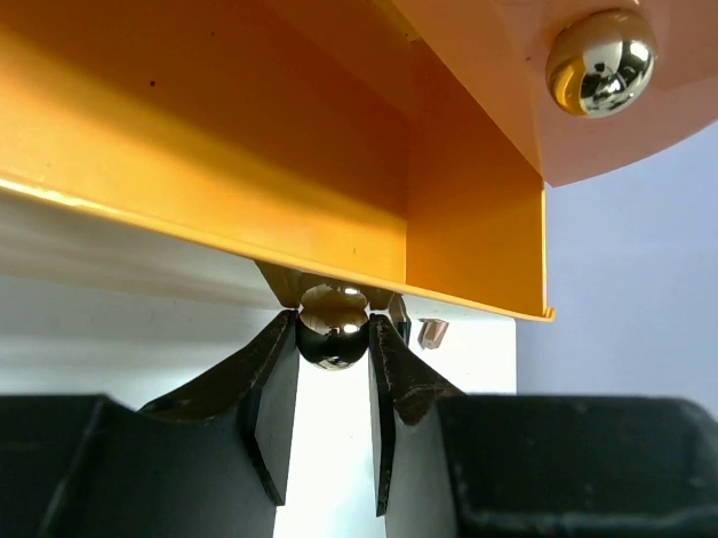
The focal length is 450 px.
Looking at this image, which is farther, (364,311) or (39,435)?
(364,311)

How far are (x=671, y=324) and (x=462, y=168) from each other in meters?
0.58

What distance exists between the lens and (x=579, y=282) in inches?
28.18

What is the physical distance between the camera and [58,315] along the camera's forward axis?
0.640ft

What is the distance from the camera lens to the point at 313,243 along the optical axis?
19.0 centimetres

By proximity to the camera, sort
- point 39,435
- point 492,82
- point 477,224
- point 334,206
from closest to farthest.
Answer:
point 39,435
point 492,82
point 334,206
point 477,224

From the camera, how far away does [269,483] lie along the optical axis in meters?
0.09

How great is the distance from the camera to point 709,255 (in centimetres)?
62.6

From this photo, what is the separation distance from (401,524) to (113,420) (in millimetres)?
52

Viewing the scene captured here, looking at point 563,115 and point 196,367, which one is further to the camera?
point 196,367

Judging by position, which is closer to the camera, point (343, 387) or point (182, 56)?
point (182, 56)

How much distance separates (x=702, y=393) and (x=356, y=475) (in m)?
0.53

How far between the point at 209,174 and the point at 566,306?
69.4cm

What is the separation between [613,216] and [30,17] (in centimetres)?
75.6

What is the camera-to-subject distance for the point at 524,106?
0.14 m

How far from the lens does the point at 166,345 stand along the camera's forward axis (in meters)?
0.24

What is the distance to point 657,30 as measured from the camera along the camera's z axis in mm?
103

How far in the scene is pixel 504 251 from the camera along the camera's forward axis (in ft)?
0.71

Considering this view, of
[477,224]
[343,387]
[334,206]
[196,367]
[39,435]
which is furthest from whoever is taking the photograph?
[343,387]

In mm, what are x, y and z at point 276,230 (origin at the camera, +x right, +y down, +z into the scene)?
(-32, -15, 174)

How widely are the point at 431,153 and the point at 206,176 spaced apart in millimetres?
133

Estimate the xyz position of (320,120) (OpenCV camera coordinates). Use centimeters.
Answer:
(-1.7, -6.5, 19.5)

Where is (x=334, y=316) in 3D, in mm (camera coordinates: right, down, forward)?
(-7, 14, 128)
